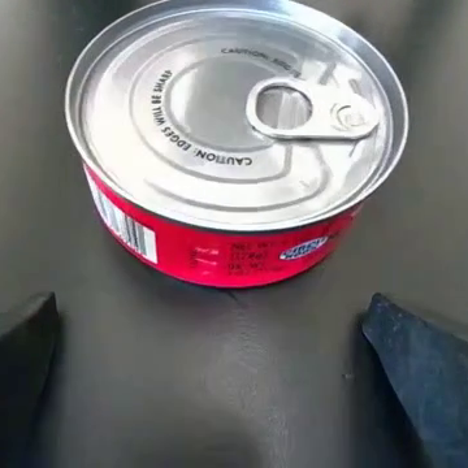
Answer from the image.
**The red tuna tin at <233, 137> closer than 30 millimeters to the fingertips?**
nope

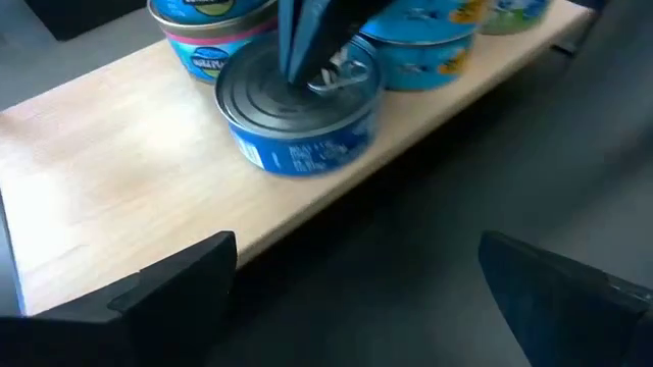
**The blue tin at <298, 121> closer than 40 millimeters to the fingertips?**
nope

